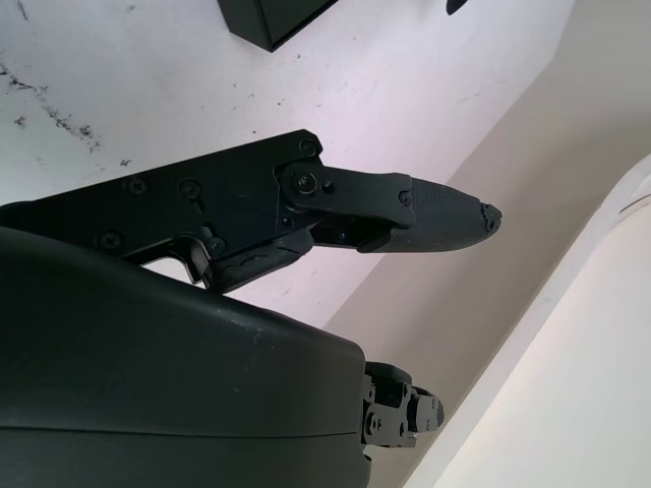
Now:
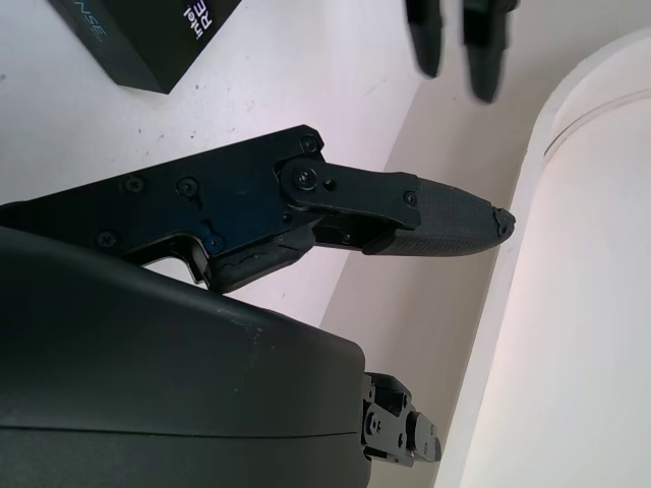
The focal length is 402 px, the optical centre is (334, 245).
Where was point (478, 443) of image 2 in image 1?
[454, 474]
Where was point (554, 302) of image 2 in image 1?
[577, 365]
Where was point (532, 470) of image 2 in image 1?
out of view
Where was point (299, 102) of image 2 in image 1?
[389, 94]
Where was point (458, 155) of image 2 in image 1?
[526, 187]
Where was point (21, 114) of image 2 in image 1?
[137, 44]
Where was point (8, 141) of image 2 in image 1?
[118, 67]
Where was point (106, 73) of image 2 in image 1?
[221, 23]
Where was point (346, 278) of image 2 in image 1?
[377, 274]
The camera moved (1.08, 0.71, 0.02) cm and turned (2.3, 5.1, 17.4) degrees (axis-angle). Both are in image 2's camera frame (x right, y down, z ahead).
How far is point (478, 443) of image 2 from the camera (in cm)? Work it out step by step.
Same point in image 1: (454, 474)
Lens distortion: small
With the camera's turn undone = (454, 474) rotated by (-2.3, -5.1, -17.4) degrees = (483, 447)
Disparity in x = 483 − 478 = 5 px, too small to triangulate
Depth ≈ 70.0 cm
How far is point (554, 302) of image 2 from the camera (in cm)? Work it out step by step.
Same point in image 1: (577, 365)
Lens distortion: small
With the camera's turn undone = (577, 365) rotated by (-2.3, -5.1, -17.4) degrees = (558, 306)
Disparity in x = 558 − 554 = 4 px, too small to triangulate
Depth ≈ 74.4 cm
